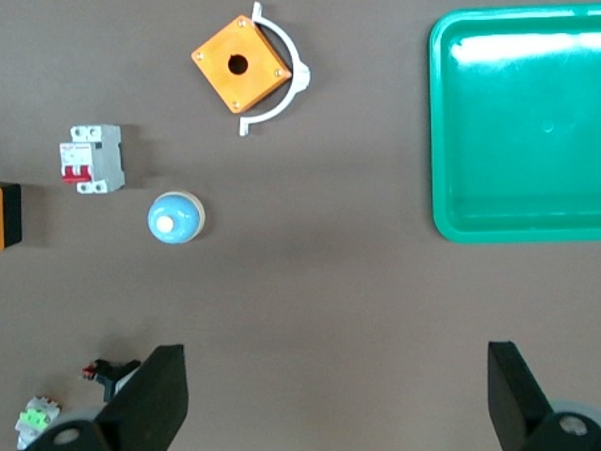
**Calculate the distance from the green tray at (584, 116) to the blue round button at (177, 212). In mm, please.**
Approximately 485 mm

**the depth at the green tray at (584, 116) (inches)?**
Approximately 23.1 in

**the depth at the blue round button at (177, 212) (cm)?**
Approximately 59.8 cm

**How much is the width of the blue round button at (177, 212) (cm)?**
Approximately 6.4 cm

